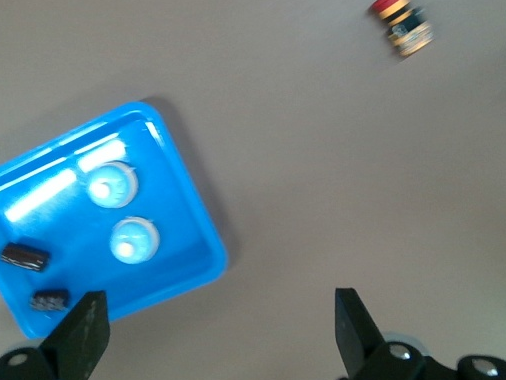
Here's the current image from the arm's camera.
Query: Lateral offset, tool tip to the tray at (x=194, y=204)?
Result: Left by 54 mm
Query: How much more forward travel do the fingers need to be level with the tray?
Result: Roughly 345 mm
